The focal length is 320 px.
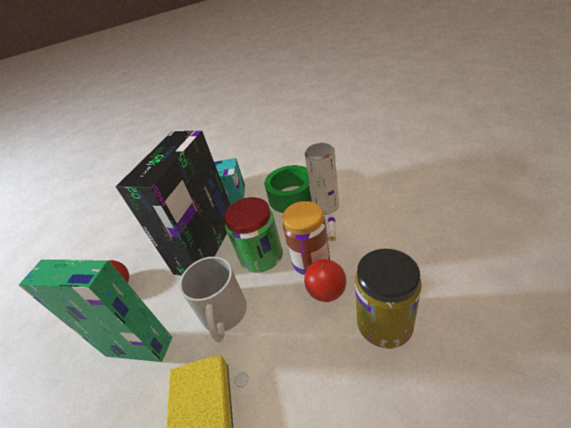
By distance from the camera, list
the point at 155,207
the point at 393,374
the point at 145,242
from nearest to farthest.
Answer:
the point at 393,374, the point at 155,207, the point at 145,242

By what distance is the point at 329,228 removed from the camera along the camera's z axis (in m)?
0.581

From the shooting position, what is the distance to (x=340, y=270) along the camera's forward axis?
465 mm

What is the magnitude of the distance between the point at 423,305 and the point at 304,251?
0.604 feet

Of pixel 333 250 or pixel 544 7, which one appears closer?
pixel 333 250

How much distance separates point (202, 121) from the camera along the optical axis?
3.489 ft

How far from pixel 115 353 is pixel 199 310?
14.7 cm

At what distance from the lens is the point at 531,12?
130.7cm

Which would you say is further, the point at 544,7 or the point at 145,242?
the point at 544,7

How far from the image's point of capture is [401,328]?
382mm

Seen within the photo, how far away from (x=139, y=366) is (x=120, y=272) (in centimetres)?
16.6

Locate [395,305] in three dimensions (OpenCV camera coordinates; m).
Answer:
(0.121, 0.100, 0.351)

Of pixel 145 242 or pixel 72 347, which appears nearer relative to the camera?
pixel 72 347

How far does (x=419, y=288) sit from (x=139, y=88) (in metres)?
1.514

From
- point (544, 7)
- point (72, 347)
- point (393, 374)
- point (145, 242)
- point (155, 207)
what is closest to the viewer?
point (393, 374)

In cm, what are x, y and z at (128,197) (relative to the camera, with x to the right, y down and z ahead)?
(-22.3, -2.3, 45.6)

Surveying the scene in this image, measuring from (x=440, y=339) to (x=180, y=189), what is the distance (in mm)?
419

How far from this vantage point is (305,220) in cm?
46.2

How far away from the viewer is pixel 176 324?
50.4 centimetres

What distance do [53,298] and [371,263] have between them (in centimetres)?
37.1

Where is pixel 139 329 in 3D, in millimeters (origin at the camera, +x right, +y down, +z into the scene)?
(-189, 149, 415)

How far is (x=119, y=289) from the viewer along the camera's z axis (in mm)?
382

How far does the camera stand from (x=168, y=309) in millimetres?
527
